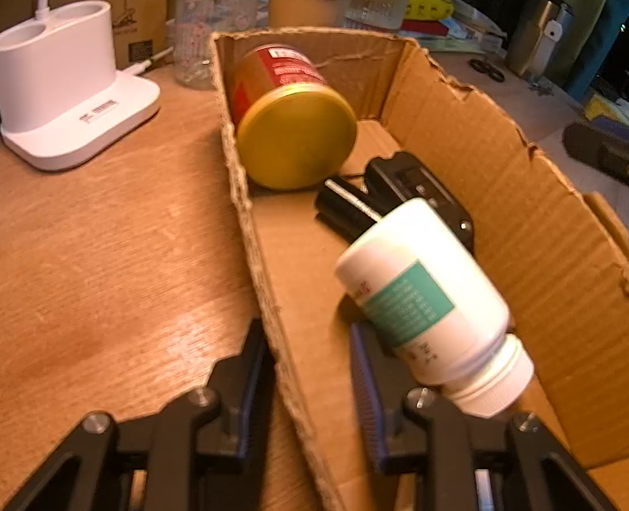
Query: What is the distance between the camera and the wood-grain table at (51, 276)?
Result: ~123 millimetres
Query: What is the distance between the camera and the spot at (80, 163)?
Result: ~162 millimetres
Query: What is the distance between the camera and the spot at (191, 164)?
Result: ~180 millimetres
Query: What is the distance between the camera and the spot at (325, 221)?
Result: ~171 millimetres
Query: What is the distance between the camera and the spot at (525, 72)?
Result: ~440 millimetres
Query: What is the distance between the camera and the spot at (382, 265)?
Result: ~107 millimetres
